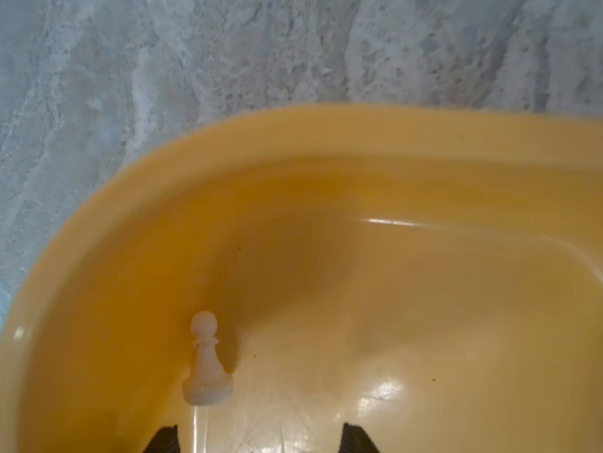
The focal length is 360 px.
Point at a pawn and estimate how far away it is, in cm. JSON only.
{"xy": [210, 383], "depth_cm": 11.5}
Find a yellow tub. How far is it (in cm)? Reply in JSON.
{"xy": [508, 289], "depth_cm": 10.9}
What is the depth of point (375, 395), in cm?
11.6
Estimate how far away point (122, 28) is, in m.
0.107
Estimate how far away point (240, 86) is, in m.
0.107
